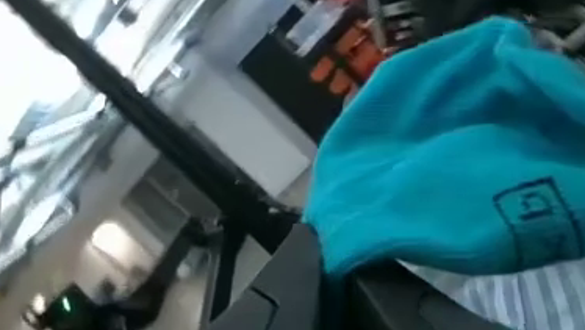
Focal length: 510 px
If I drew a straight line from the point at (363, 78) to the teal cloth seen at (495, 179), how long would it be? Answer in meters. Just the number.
2.572

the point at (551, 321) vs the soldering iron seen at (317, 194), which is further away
not in this picture

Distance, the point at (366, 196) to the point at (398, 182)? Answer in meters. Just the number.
0.007

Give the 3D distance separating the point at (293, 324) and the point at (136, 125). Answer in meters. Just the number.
0.627

